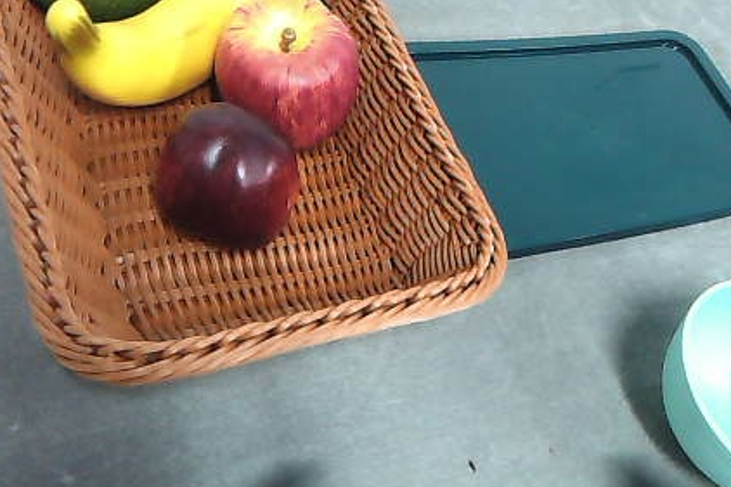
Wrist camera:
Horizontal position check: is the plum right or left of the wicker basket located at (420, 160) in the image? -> left
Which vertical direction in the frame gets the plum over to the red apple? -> up
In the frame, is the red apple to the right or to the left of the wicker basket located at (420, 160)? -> left
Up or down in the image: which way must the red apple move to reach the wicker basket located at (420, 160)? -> down
